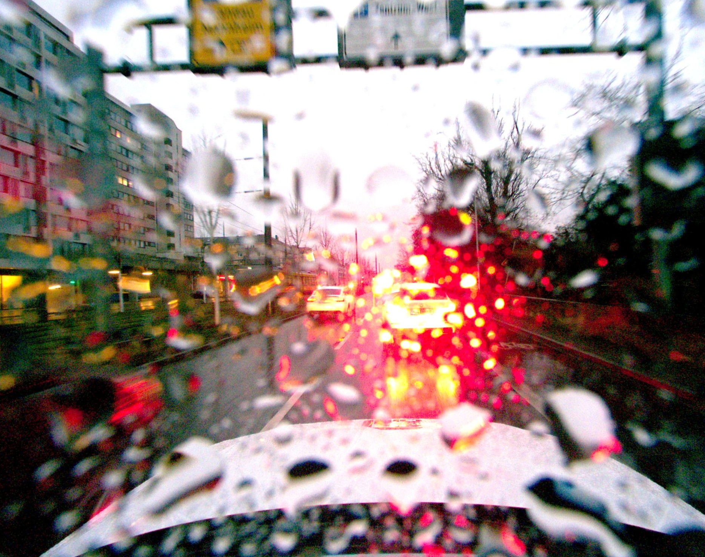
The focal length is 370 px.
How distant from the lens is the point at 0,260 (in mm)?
38376

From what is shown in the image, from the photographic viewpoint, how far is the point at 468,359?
7.79m

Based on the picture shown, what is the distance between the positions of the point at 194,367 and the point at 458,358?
5.32m

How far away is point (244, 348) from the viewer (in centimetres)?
901

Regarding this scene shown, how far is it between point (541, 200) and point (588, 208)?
265cm

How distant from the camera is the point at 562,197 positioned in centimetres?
1397

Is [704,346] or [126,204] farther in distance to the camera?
[126,204]

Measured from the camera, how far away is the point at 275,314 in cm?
1682

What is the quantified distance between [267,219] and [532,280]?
540 inches

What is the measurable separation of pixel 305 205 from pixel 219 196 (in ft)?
32.2

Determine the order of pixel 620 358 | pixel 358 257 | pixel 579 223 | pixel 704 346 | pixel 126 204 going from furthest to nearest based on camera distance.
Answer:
pixel 126 204
pixel 358 257
pixel 579 223
pixel 620 358
pixel 704 346

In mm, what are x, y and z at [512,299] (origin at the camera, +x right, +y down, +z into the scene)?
(6373, 816, 14039)

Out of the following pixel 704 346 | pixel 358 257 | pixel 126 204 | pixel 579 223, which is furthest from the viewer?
pixel 126 204

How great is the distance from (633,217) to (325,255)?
89.9 feet

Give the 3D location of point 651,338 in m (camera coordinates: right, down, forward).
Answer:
(5.39, 1.07, 6.09)

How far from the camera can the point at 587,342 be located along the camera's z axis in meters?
8.07

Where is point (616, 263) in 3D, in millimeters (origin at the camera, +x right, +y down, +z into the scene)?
(11459, -655, 14861)

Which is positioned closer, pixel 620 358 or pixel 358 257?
pixel 620 358

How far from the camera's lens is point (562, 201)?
14159 mm

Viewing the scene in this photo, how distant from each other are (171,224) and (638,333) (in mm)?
87529

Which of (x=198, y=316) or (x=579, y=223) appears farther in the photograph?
(x=198, y=316)

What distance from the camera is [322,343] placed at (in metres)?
14.9

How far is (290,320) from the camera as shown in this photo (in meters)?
15.1
